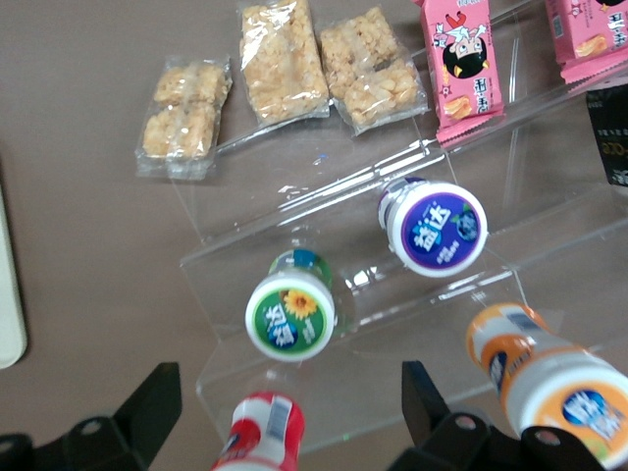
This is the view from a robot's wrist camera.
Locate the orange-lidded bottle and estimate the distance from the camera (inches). x=549, y=383, 6.6 inches
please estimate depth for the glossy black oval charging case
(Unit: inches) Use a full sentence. I'd need a view that shows the glossy black oval charging case, and this one doesn't.
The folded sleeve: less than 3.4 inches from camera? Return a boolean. I don't see the folded sleeve anywhere in the frame.
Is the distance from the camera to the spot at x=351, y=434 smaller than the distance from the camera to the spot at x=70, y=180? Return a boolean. True
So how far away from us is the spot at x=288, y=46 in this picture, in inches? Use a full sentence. The estimated depth of the spot at x=288, y=46 from the camera is 13.1 inches.
